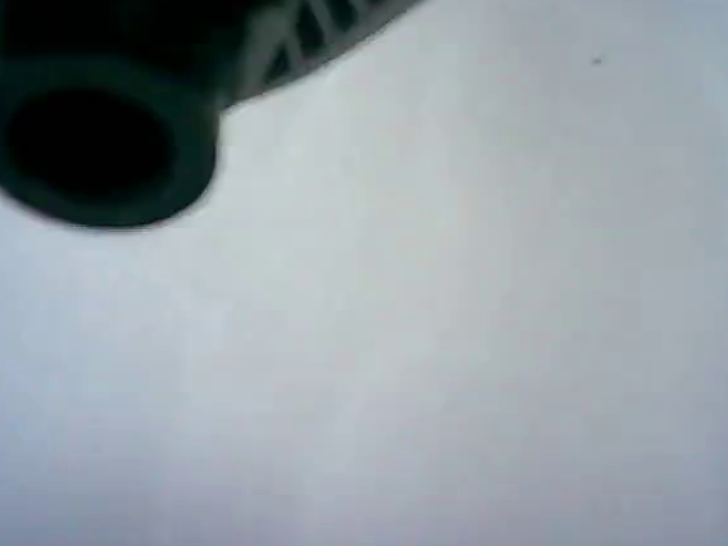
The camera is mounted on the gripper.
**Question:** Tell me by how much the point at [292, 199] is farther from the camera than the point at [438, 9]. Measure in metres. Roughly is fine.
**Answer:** 0.03 m

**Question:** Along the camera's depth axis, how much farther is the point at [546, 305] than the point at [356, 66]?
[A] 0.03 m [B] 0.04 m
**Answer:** [A]

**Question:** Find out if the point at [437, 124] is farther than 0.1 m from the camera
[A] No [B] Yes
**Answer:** [B]

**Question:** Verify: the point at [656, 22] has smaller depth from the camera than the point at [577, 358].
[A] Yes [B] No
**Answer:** [A]

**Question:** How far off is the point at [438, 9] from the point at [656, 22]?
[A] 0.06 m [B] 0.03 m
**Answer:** [A]

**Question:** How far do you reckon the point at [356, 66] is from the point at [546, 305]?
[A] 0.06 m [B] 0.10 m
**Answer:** [B]

